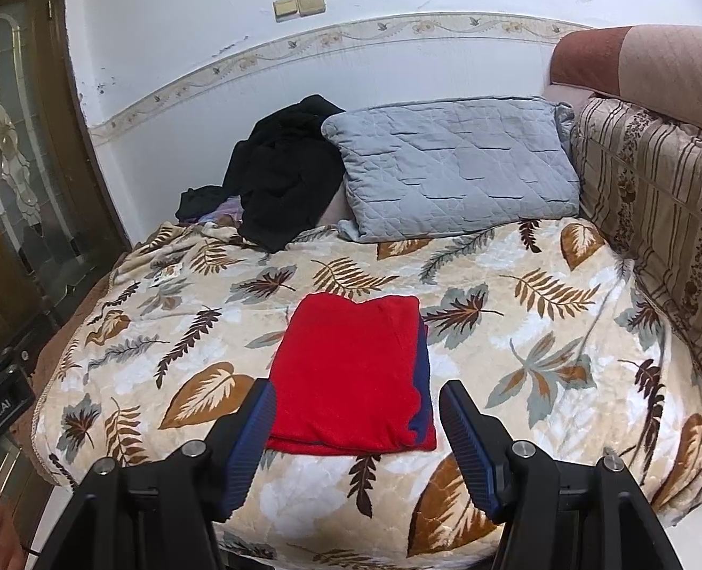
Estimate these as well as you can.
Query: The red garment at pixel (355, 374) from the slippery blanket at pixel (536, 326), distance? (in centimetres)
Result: 28.8 cm
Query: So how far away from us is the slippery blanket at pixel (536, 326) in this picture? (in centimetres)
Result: 43.9 cm
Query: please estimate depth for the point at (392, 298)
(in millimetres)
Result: 478 mm
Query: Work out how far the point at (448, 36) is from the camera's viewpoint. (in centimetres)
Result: 79.0 cm
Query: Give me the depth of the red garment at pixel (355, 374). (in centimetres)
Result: 37.3 cm
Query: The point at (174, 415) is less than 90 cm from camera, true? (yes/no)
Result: yes
